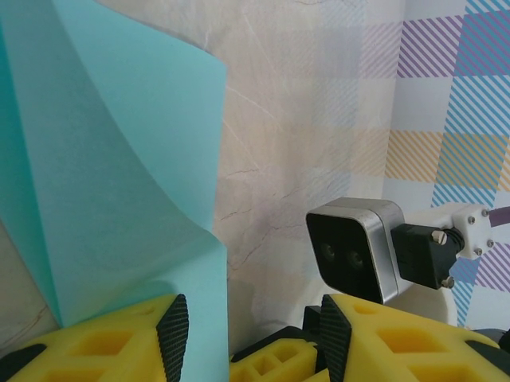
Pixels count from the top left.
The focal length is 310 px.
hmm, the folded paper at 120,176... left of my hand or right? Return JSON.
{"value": "left"}

